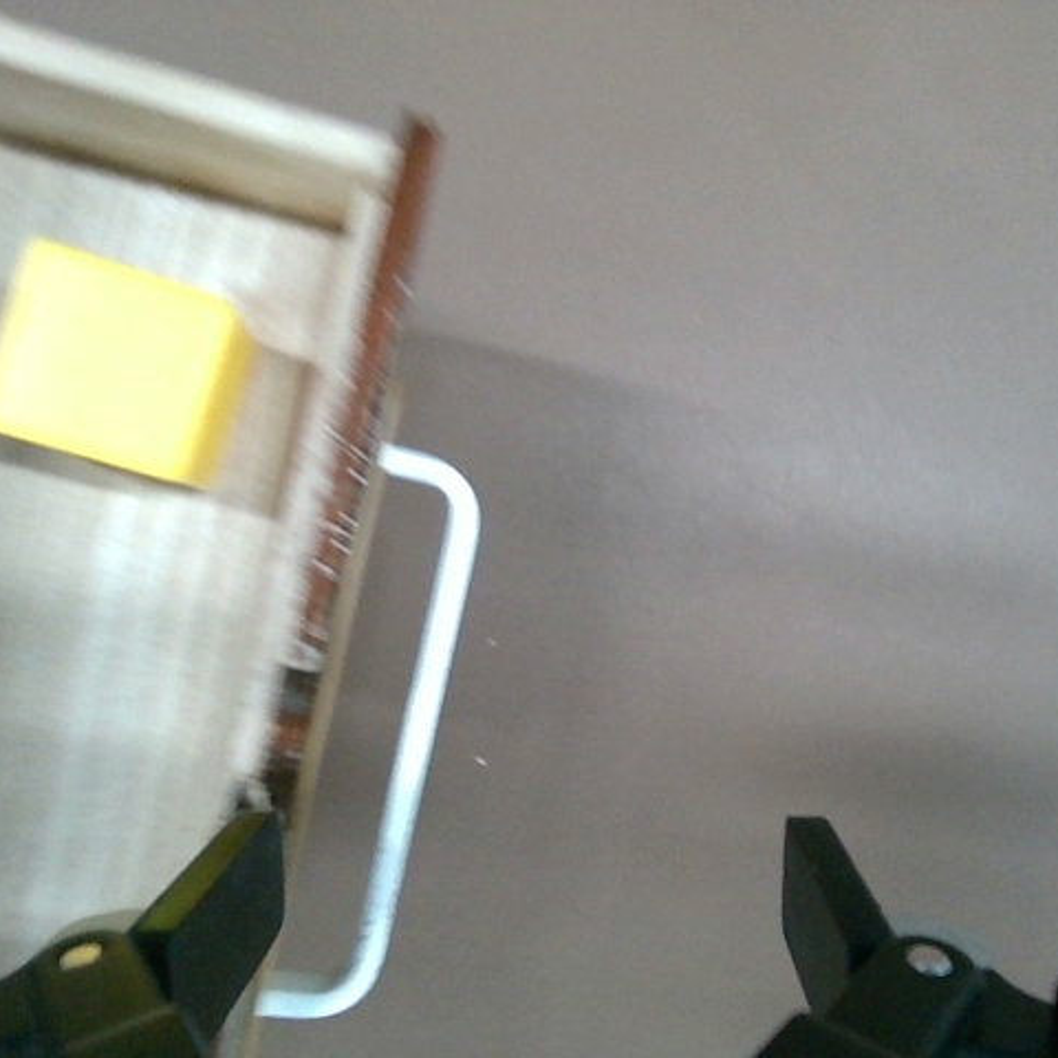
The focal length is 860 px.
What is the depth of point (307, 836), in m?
0.386
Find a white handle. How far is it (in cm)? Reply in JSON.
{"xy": [294, 992], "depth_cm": 24.5}
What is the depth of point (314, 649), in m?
0.209
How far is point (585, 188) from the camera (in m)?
0.406
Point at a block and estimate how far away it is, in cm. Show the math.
Pixel: (117, 364)
Edge pixels: (88, 457), (147, 274)
Apparent span = √((147 − 88)² + (457 − 274)²) = 192 px
Physical span ≈ 4.9 cm
Depth = focal length × physical span ÷ apparent span = 860 × 4.9 ÷ 192 = 21.9 cm
